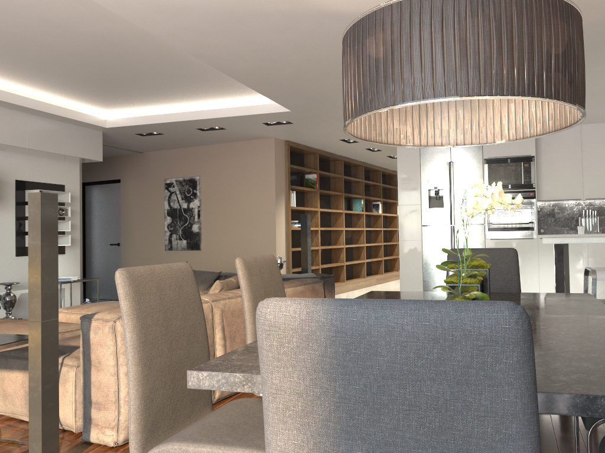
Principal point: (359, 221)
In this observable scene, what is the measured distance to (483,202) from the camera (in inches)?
63.6

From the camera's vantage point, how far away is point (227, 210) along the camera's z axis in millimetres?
7942

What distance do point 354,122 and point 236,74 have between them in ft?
10.7

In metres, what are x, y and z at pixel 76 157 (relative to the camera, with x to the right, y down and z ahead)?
(-3.56, -0.81, 6.53)

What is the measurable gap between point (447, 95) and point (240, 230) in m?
6.76

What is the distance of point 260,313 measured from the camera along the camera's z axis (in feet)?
2.36

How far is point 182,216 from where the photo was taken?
8283 mm

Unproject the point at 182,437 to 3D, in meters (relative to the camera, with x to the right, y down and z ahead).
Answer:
(-0.50, 0.61, 1.46)

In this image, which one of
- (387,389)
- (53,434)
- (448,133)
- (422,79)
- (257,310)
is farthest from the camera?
(53,434)

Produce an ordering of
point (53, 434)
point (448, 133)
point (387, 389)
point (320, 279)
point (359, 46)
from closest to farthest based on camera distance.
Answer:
point (387, 389) < point (359, 46) < point (448, 133) < point (53, 434) < point (320, 279)

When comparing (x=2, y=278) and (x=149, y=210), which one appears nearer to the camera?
(x=2, y=278)

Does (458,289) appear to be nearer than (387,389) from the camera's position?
No

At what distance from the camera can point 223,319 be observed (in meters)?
3.30

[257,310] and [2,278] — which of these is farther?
[2,278]

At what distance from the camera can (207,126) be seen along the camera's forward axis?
6.76 m

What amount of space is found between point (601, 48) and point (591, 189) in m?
3.28

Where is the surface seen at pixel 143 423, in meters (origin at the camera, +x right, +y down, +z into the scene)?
(-0.62, 0.58, 1.50)

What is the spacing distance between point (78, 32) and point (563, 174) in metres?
5.93

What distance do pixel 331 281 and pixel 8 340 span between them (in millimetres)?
2609

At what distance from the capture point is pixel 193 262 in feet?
26.9

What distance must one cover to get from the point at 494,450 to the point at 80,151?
7.08 metres

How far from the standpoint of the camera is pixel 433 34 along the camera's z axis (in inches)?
56.3

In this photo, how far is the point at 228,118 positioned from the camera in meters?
6.35
